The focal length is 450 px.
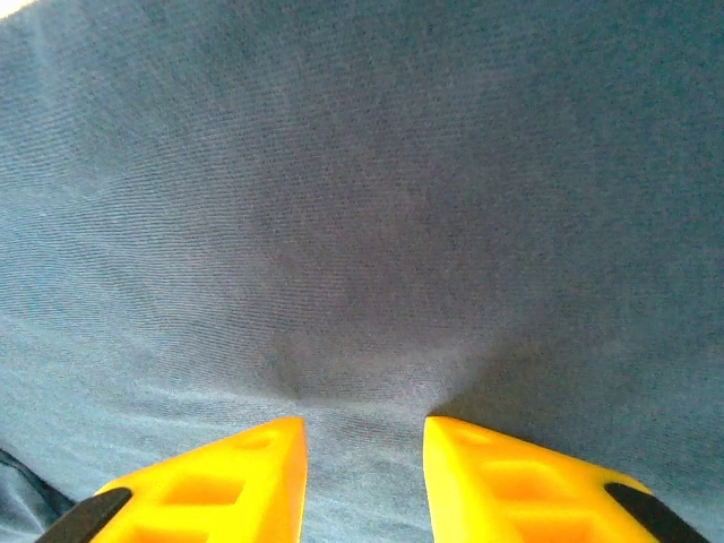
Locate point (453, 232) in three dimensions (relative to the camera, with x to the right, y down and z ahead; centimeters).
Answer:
(1.3, -0.6, 6.2)

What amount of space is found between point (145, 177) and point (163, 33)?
0.025m

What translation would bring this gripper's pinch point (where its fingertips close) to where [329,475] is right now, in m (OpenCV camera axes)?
(-0.009, 0.020, 0.027)

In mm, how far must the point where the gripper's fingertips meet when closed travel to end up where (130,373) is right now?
69

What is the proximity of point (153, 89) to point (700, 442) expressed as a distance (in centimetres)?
10.1

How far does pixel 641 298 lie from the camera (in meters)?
0.059

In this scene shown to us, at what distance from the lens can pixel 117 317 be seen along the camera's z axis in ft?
0.343

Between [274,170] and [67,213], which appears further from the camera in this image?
[67,213]

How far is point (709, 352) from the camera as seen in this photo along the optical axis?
61 millimetres

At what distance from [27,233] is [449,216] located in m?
0.090

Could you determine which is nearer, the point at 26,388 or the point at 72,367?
the point at 72,367

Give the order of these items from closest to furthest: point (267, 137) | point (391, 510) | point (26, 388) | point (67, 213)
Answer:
point (267, 137)
point (67, 213)
point (391, 510)
point (26, 388)

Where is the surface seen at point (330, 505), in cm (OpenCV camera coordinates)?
(-0.7, 6.7, 12.8)

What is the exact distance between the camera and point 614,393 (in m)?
0.071

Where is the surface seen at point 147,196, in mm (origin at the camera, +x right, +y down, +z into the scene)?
(-36, -13, 76)

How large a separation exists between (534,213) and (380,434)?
0.064m

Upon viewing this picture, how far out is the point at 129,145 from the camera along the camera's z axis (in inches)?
2.78

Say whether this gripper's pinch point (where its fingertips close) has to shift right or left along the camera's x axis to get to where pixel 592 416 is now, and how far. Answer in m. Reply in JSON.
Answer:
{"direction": "right", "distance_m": 0.039}

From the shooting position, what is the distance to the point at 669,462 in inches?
3.03

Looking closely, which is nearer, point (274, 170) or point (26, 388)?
point (274, 170)

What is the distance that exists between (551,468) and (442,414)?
0.024 m

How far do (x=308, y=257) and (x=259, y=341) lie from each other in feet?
0.092

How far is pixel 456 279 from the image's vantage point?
6.7 cm

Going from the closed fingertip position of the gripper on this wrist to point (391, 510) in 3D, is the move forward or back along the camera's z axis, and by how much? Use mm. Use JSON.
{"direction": "forward", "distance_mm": 29}

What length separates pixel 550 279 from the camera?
0.062 meters

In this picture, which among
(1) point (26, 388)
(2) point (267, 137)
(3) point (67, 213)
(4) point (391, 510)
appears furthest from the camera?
(1) point (26, 388)

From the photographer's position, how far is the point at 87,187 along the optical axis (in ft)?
0.262
